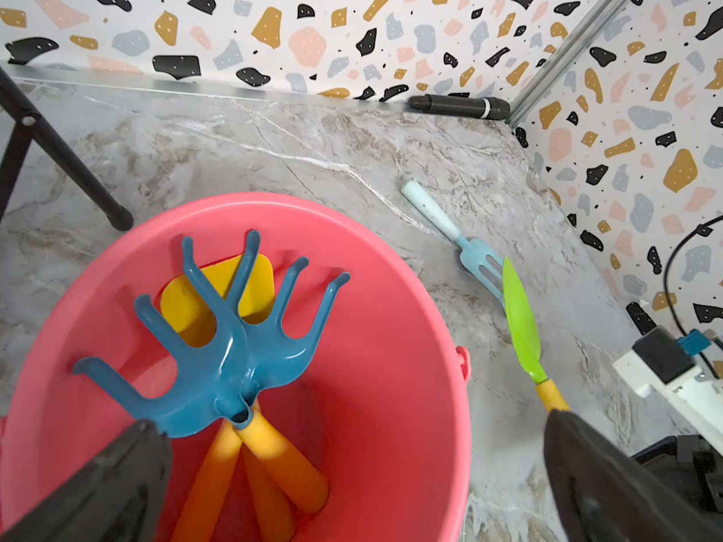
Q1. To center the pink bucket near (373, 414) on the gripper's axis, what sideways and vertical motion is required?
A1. It's 1.2 centimetres right and 16.0 centimetres down in the gripper's frame.

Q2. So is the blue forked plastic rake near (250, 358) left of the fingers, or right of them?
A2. Confirmed: left.

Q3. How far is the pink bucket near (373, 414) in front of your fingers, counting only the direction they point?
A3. Around 12.9 centimetres to go.

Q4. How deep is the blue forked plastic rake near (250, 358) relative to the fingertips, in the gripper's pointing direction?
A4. 12.8 centimetres forward.

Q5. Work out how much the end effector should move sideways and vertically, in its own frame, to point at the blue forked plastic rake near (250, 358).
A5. Shift 7.1 centimetres left and 10.8 centimetres down.

